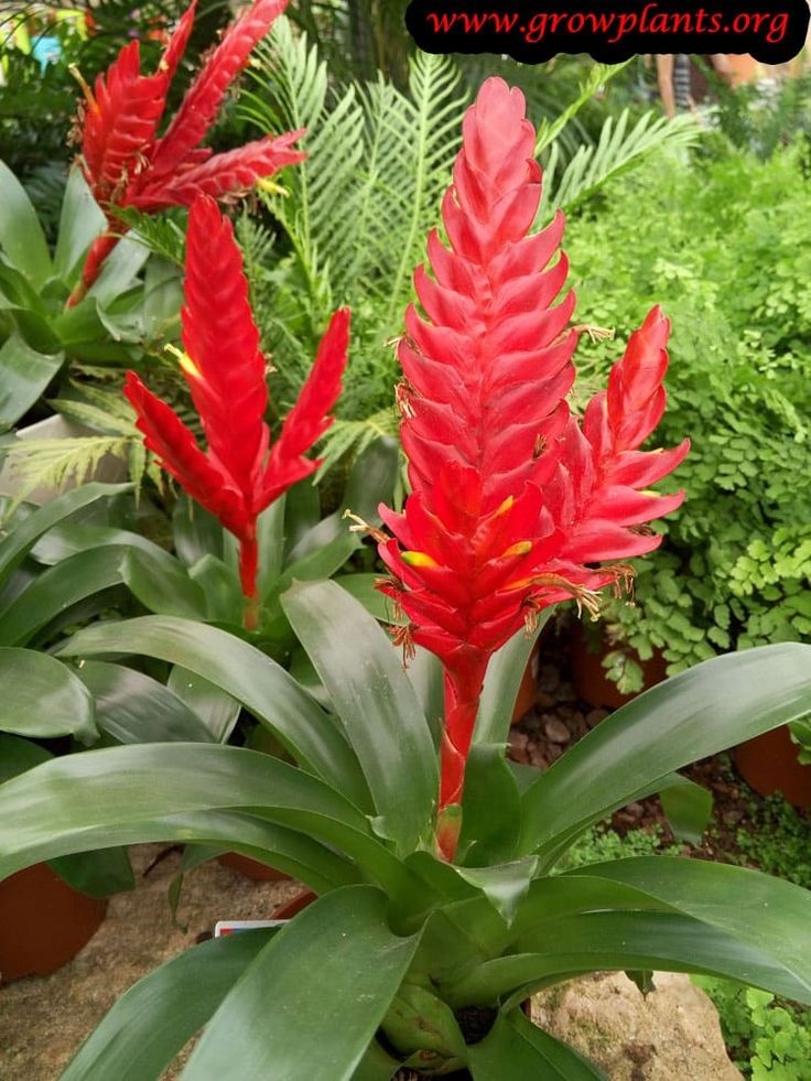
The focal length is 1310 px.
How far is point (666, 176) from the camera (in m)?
1.54
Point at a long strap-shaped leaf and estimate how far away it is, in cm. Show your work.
Location: (240, 684)
Endpoints: (88, 627), (368, 797)
Span in the image = √((368 - 88)² + (797 - 627)²) = 328 px
Real span ≈ 20.6 cm
Depth = focal length · real span / span in the image = 1310 · 20.6 / 328 = 82.3 cm
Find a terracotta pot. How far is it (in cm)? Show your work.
Location: (597, 677)
Endpoints: (572, 666), (660, 682)
Span in the image = √((660 - 572)² + (682 - 666)²) = 89 px
Real span ≈ 9.2 cm
Depth = focal length · real span / span in the image = 1310 · 9.2 / 89 = 135.4 cm
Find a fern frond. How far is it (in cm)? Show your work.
Location: (613, 155)
Endpoints: (543, 193), (691, 116)
Span in the image = √((691 - 543)² + (193 - 116)²) = 167 px
Real span ≈ 15.9 cm
Depth = focal length · real span / span in the image = 1310 · 15.9 / 167 = 124.7 cm
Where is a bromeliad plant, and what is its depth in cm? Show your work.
Location: (234, 398)
Endpoints: (211, 200), (253, 629)
Span in the image = √((253 - 211)² + (629 - 200)²) = 431 px
Real span ≈ 29.3 cm
Depth = focal length · real span / span in the image = 1310 · 29.3 / 431 = 89.1 cm
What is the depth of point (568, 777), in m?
0.80
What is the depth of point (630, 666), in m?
1.17
